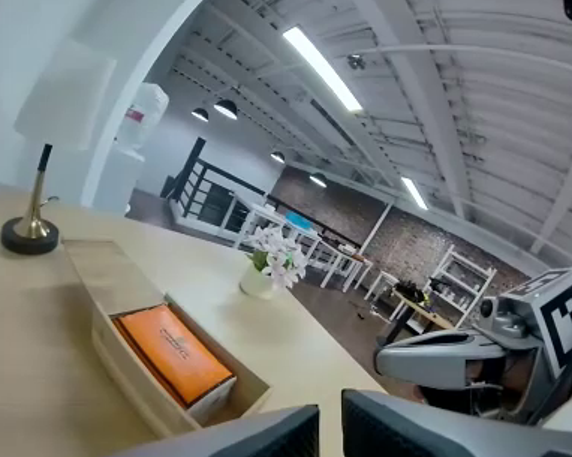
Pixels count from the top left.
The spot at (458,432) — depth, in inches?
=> 1.5 in.
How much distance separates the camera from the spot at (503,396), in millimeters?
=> 91 mm.
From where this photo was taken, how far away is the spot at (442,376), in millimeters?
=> 113 mm.
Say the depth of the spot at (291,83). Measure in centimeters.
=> 366.1 cm.
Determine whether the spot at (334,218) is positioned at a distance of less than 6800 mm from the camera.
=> Yes.
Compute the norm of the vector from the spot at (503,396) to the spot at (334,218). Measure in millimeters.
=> 5192 mm.
